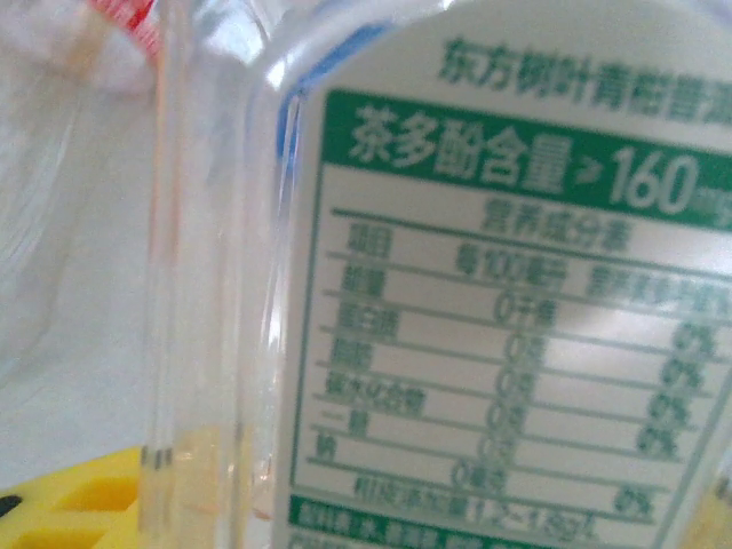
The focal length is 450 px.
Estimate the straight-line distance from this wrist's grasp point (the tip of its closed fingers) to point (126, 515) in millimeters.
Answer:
47

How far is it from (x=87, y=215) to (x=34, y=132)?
3.7 cm

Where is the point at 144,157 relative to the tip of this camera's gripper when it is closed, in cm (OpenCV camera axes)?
(-8.6, -8.2, 8.5)

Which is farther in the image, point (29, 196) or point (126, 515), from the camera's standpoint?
point (29, 196)

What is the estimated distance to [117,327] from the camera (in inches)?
6.62

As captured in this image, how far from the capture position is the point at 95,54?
0.178 meters

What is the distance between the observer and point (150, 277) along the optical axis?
6.82 inches

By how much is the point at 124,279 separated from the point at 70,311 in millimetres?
22

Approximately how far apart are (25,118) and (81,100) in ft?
0.068

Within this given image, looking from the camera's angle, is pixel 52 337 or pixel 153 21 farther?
pixel 52 337

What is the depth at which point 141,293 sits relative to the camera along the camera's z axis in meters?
0.172

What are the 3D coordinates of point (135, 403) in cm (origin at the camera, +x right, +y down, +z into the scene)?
(-8.4, 4.8, 16.7)

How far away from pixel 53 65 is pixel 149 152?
1.91 inches

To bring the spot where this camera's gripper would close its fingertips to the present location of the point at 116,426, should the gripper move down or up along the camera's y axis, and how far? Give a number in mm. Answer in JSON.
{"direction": "down", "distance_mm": 20}

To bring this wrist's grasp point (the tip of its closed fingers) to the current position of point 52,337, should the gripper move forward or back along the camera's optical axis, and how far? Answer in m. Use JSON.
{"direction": "forward", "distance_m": 0.069}

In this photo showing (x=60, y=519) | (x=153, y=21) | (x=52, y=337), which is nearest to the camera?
(x=60, y=519)

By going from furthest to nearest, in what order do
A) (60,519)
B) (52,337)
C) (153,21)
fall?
(52,337)
(153,21)
(60,519)

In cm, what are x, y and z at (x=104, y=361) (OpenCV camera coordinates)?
(-9.5, 3.2, 16.6)

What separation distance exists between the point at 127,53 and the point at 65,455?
0.157 metres

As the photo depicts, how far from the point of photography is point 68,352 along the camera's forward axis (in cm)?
16.3

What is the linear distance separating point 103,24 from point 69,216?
81mm

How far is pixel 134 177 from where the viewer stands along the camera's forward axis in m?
0.176

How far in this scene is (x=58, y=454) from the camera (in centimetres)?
15.8

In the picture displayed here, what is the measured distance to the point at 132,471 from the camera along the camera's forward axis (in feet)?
0.225

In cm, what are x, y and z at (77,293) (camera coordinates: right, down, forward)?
(-10.5, 0.6, 16.6)

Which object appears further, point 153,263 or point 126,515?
point 153,263

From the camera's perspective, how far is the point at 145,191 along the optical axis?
0.176 m
